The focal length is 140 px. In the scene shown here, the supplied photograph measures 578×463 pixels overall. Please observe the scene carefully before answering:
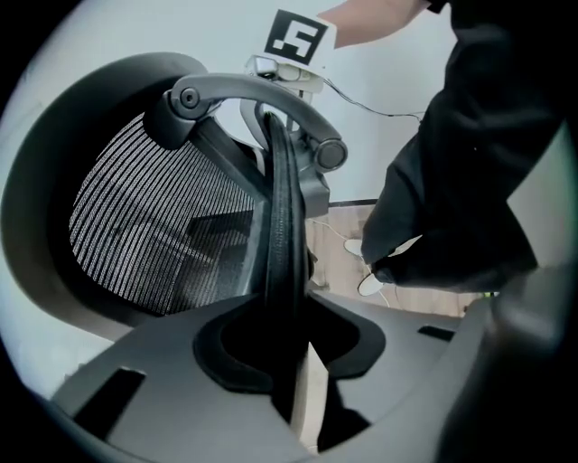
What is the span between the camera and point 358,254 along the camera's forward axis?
38.65 inches

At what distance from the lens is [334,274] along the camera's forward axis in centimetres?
97.9

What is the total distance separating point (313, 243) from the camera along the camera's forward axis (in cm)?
114.6

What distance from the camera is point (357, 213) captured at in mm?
1168

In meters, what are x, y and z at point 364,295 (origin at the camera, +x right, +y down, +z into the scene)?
(0.546, 0.471, 0.864)

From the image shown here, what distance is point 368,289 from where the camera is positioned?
85.7 cm

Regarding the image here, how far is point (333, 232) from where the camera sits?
3.751 ft

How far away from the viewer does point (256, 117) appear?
0.154 meters

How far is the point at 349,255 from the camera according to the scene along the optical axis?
3.349ft

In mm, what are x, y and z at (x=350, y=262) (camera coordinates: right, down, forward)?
(479, 251, 993)

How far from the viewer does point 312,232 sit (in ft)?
3.929
